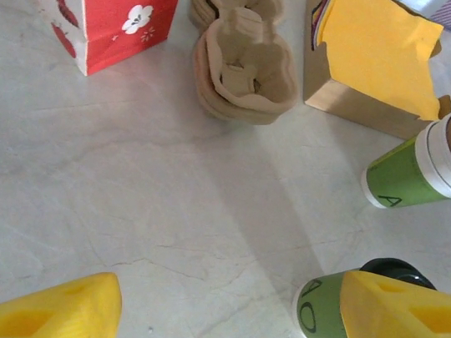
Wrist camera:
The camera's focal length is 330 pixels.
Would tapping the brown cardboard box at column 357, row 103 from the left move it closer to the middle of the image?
No.
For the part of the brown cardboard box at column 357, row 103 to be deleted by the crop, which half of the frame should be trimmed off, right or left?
Right.
